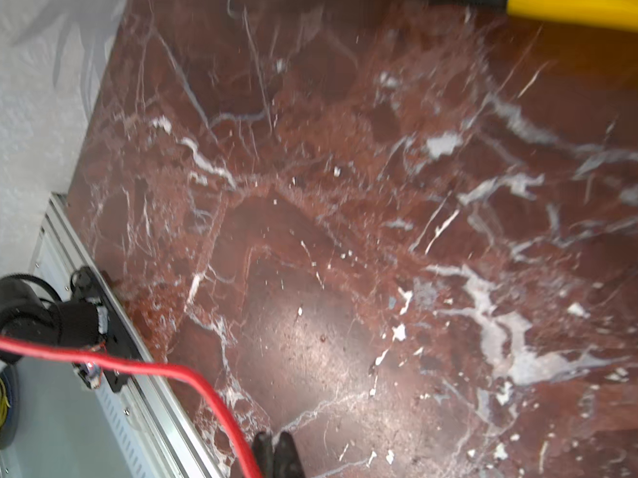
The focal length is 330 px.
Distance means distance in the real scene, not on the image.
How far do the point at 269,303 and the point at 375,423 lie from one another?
0.12m

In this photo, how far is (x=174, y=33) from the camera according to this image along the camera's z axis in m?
0.42

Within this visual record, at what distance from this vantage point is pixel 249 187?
0.32 m

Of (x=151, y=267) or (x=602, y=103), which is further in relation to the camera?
(x=151, y=267)

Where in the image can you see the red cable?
[57,350]

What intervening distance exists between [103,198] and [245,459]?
20.50 inches

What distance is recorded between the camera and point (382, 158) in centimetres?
26.1

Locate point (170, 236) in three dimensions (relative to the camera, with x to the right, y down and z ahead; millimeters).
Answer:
(-185, -3, 380)

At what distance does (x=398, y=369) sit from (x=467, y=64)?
0.20 m

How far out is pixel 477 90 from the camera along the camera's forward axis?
0.774 feet

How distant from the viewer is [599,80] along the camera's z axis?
0.21 m

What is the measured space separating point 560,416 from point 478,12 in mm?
236

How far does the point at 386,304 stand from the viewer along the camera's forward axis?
247mm

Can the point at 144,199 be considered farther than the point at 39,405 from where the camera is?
No

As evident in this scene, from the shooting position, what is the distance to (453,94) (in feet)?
0.80

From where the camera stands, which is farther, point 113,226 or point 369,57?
point 113,226

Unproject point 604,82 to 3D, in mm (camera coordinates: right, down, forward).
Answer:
(150, -78, 207)

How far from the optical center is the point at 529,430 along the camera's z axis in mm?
201
